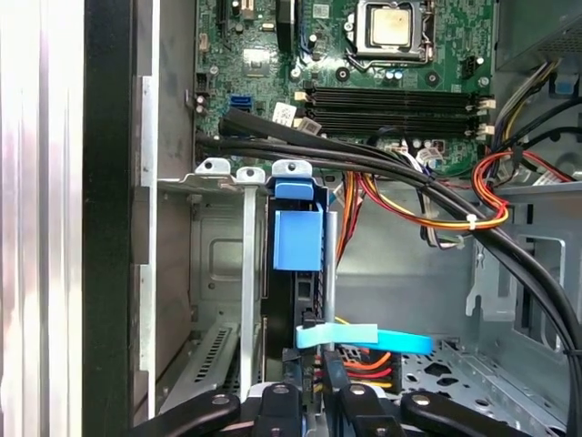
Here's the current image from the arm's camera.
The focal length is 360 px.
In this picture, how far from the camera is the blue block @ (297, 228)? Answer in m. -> 0.157 metres.
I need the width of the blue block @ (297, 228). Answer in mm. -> 21 millimetres.
